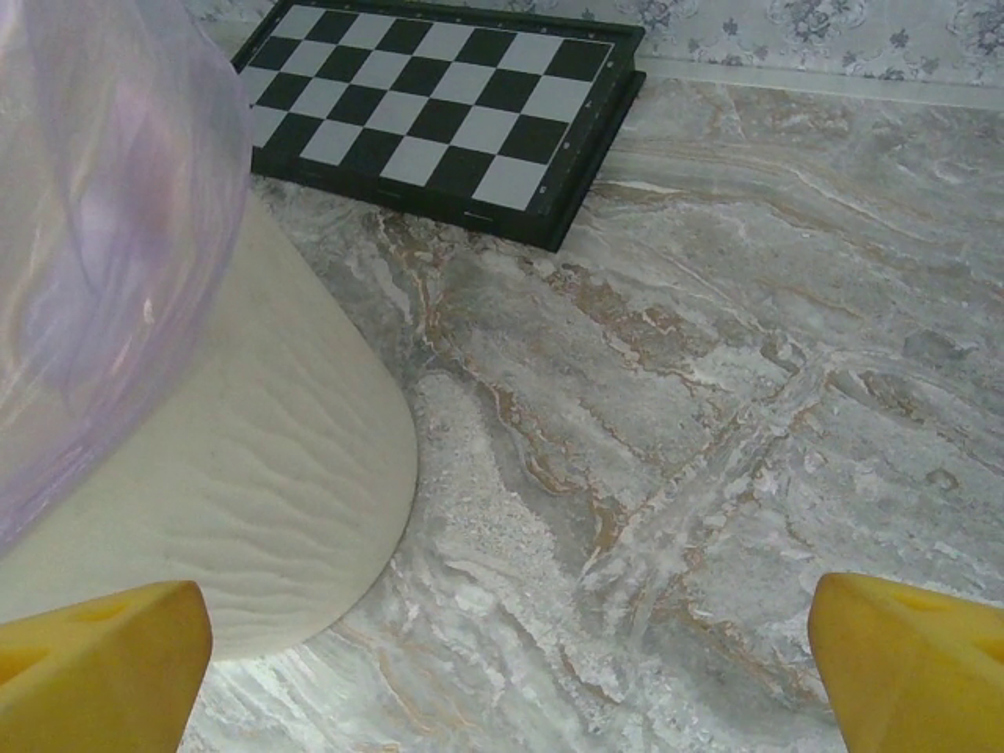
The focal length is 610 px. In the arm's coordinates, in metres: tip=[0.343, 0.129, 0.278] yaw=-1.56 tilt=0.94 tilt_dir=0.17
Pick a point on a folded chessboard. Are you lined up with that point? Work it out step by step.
Folded chessboard: pixel (440, 110)
Spot straight below the gripper: (617, 669)
Gap right in the image ≈ -0.093 m
Gap up in the image ≈ 0.384 m
Image right, in the arm's axes = (cos(yaw), sin(yaw)) = (cos(-1.56), sin(-1.56)) = (0.011, -1.000)
Image up, in the arm's axes = (-sin(yaw), cos(yaw)) = (1.000, 0.011)
Move = gap right · image right + gap up · image up = -0.093 · (0.011, -1.000) + 0.384 · (1.000, 0.011) = (0.383, 0.097) m
Goal = tip + move = (0.343, 0.129) + (0.383, 0.097) = (0.726, 0.226) m
Distance to move = √(0.383² + 0.097²) = 0.395 m
Lined up (within 0.02 m)? 0.395 ≥ 0.02, so no
